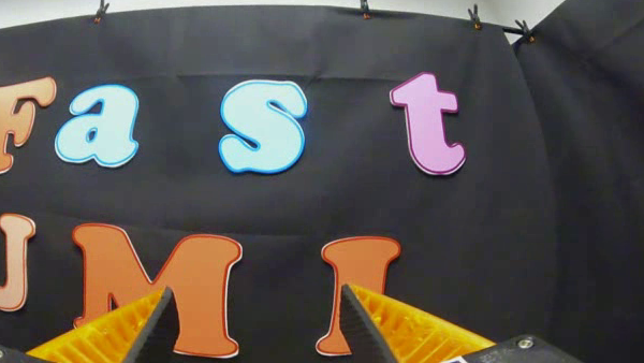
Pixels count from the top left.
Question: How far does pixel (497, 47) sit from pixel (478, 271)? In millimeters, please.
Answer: 684 mm.

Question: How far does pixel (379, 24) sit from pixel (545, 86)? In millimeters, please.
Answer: 522 mm.

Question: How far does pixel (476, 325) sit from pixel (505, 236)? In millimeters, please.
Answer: 232 mm.

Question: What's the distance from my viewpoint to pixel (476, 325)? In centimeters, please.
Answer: 64.4 cm.

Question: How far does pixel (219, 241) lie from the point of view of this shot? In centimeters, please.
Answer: 60.8 cm.

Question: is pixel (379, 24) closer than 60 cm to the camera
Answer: No.

